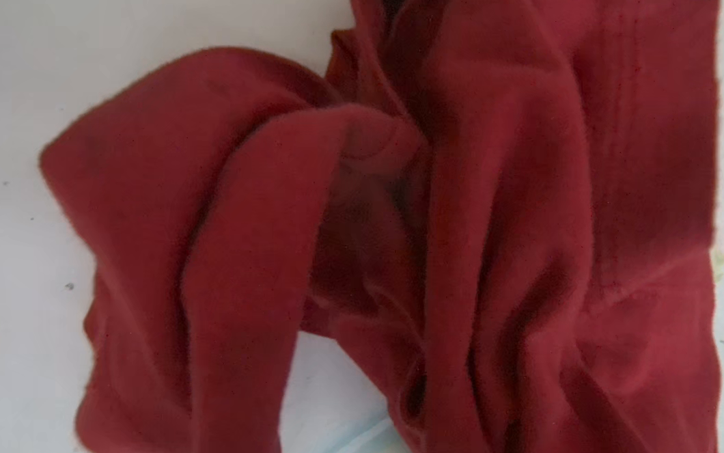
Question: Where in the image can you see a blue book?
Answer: not in this picture

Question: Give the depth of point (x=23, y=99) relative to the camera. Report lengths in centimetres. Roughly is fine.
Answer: 16 cm

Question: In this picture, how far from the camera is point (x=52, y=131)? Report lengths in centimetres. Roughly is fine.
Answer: 16 cm

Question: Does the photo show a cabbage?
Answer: nope

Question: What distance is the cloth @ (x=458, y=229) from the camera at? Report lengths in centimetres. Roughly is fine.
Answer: 10 cm

